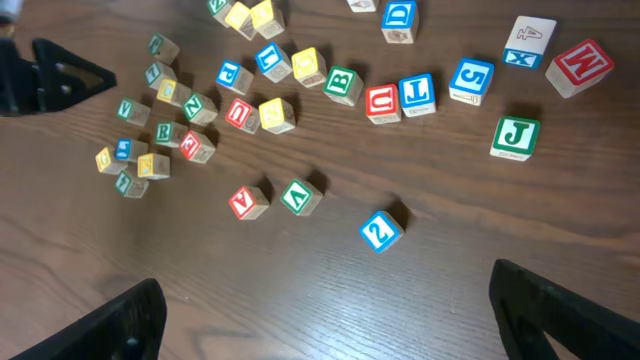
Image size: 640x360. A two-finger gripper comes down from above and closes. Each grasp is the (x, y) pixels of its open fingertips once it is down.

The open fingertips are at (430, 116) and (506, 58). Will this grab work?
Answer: No

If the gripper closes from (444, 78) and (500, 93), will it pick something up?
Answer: Yes

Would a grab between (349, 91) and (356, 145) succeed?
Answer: No

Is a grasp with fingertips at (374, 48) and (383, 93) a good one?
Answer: No

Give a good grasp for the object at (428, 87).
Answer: [[392, 133], [416, 73]]

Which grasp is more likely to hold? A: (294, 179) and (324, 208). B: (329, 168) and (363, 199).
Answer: A

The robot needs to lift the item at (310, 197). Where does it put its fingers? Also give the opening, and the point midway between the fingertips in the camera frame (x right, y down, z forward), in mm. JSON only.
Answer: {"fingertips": [[282, 185], [324, 219]], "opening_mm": 68, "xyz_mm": [-16, 27, 370]}

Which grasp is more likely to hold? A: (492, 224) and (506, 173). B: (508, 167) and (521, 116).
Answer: B

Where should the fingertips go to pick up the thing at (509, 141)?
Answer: [[480, 135], [545, 148]]

